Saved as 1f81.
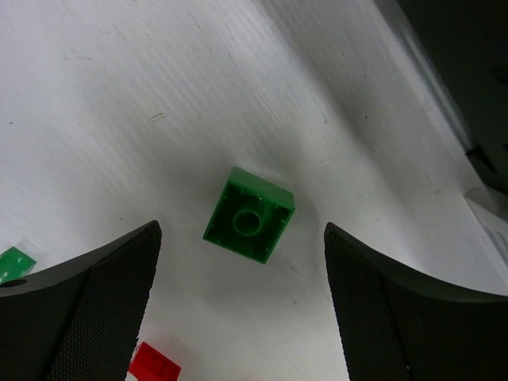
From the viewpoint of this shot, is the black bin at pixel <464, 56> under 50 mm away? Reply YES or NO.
NO

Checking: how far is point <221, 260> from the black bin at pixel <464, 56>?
approx. 138 mm

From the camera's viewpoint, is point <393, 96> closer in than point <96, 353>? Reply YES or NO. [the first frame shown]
NO

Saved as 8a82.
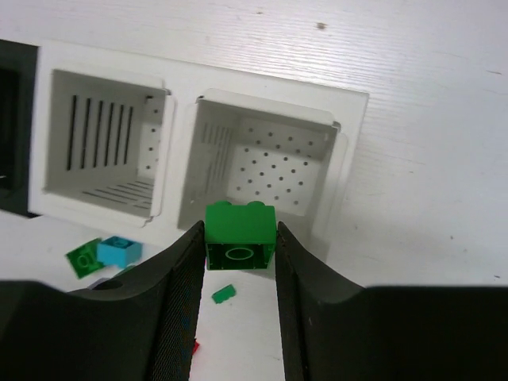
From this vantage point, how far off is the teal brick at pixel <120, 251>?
approx. 305 mm

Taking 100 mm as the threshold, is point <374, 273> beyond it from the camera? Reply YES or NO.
YES

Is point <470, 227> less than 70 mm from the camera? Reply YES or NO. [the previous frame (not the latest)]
NO

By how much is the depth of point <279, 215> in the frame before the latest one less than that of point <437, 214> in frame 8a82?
134 mm

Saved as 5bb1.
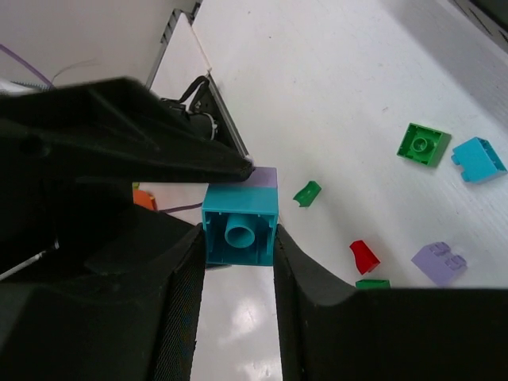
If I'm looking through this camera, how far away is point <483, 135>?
approx. 260 mm

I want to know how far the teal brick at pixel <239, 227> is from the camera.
approx. 131 mm

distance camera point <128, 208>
approx. 173 mm

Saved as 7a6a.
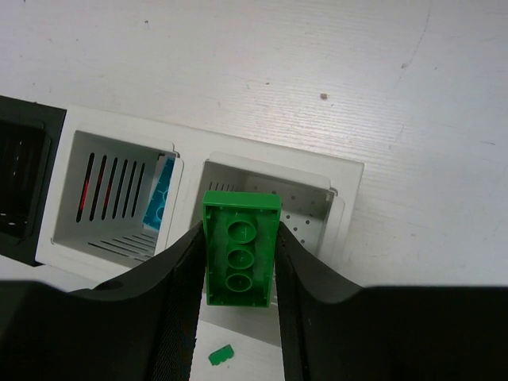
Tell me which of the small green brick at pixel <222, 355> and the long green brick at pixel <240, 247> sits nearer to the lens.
the long green brick

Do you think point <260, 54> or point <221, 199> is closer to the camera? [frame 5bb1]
point <221, 199>

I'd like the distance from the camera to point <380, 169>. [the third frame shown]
approx. 332 mm

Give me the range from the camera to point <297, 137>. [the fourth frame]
approx. 295 mm

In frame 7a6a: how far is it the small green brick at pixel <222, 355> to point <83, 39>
approx. 374 mm

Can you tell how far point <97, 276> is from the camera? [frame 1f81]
approx. 91 mm

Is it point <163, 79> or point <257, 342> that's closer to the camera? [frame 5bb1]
point <257, 342>

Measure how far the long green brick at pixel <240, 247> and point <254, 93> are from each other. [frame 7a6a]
approx. 210 mm

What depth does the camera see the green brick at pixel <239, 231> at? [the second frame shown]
approx. 138 mm

